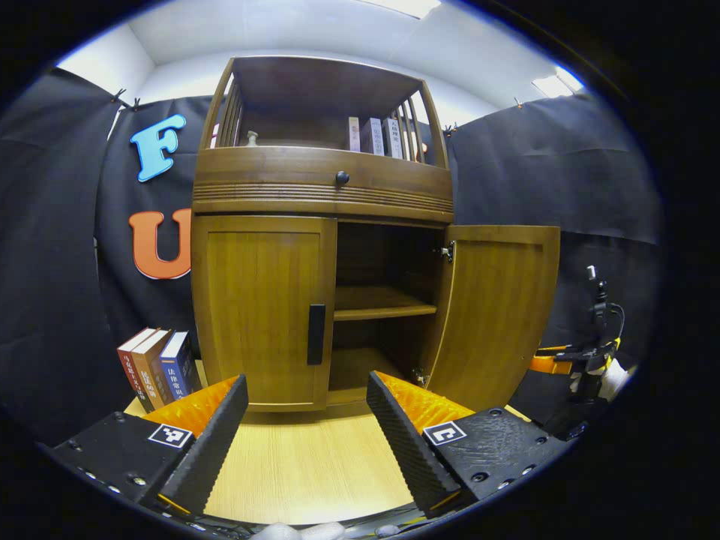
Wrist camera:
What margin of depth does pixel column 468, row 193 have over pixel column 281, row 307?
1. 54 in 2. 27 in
2
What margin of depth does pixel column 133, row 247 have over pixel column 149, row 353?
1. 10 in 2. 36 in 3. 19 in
1
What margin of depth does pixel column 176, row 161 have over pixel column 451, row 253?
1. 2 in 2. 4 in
2
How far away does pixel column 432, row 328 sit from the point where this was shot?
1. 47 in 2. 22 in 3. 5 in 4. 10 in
2
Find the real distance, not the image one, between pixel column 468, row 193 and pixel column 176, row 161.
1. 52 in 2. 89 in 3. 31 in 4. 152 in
1
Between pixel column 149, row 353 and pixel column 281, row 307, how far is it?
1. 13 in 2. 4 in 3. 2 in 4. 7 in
1
